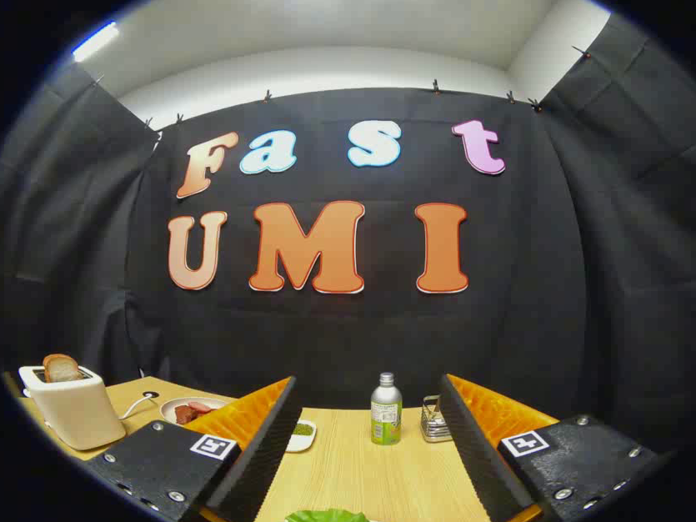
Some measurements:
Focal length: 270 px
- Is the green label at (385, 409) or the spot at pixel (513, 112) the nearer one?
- The green label at (385, 409)
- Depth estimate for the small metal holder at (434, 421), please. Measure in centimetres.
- Roughly 43.4cm
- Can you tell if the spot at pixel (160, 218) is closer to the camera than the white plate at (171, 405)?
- No
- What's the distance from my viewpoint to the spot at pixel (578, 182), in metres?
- Roughly 0.666m
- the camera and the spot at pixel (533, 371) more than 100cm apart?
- No
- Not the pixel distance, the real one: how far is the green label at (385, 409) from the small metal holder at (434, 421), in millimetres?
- Roughly 114mm
